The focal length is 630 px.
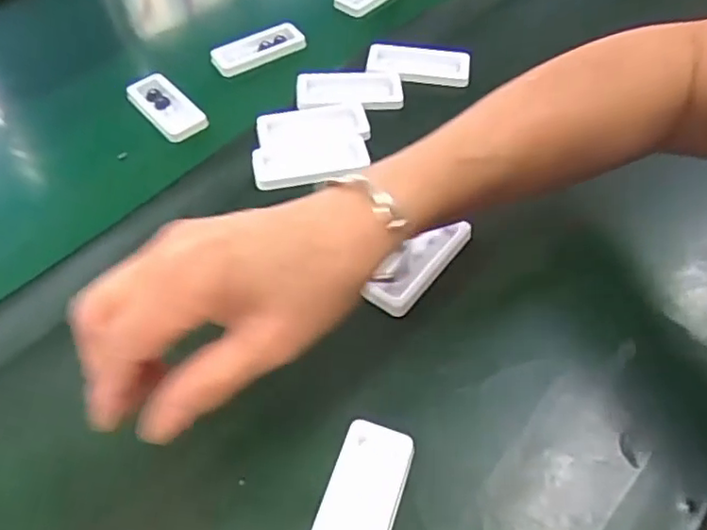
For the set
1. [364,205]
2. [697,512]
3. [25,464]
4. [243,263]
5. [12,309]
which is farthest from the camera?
[12,309]

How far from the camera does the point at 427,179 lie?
276mm

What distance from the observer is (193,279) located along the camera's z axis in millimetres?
226

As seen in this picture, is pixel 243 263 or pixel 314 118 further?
pixel 314 118

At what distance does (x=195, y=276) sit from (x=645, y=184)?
1.105 ft

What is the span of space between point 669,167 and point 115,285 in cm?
36.8

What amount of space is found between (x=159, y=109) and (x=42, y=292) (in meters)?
0.204

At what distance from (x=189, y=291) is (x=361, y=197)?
8.2 centimetres

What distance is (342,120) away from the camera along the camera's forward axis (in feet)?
1.636

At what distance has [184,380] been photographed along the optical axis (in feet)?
0.801

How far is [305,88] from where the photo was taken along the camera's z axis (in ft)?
1.696

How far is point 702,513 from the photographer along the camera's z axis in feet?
1.077

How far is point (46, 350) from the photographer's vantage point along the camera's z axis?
40.5cm

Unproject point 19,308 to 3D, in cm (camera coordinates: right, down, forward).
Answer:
(-22.6, 2.9, 40.9)

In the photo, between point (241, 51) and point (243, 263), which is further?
point (241, 51)

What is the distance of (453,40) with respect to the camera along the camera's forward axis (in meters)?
0.690

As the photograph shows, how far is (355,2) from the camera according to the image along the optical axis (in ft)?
2.079

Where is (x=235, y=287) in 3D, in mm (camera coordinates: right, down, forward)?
(-45, 8, 229)

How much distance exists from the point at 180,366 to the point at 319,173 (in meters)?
0.250

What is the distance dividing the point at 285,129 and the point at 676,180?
0.924 ft

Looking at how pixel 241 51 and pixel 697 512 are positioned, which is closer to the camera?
pixel 697 512

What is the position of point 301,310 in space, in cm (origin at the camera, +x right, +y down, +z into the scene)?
(-2.1, 1.7, 24.4)

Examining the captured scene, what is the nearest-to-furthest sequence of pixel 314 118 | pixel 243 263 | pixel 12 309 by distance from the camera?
pixel 243 263 → pixel 12 309 → pixel 314 118
